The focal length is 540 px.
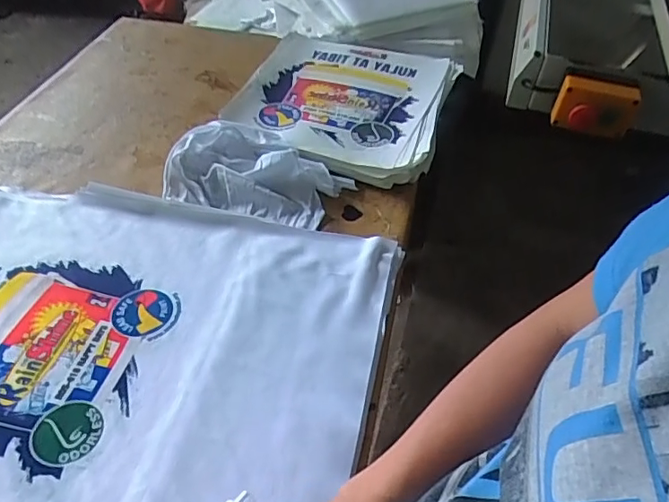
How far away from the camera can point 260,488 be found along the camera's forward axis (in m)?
0.533

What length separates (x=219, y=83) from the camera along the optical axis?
110.5 centimetres

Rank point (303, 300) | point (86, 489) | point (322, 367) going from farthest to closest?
point (303, 300) → point (322, 367) → point (86, 489)

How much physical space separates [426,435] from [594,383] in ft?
0.641

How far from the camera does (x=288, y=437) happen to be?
1.865 feet

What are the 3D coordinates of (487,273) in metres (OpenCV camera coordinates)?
(0.493, 0.074, 1.731)

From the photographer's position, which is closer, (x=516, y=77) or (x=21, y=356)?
(x=21, y=356)

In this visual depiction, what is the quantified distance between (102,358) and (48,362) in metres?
0.060

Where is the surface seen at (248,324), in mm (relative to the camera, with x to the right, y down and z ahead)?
(-105, 91, 660)

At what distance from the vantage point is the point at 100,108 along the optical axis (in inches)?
39.91

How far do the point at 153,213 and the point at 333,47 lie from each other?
0.604m

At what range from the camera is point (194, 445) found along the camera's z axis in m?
0.557

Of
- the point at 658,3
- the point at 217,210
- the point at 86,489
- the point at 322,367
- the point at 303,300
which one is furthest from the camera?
the point at 658,3

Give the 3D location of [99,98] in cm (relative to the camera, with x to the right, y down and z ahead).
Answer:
(-45.4, -29.6, 103.9)

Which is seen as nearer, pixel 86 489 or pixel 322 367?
pixel 86 489

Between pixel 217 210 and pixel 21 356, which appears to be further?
pixel 217 210

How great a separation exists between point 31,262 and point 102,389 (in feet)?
0.789

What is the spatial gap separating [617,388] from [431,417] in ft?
0.680

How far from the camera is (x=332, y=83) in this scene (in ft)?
3.455

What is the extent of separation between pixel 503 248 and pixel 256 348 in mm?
1357

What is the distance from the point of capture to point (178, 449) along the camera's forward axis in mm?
554

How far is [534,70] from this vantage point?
2.832ft

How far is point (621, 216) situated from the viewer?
1.958 metres
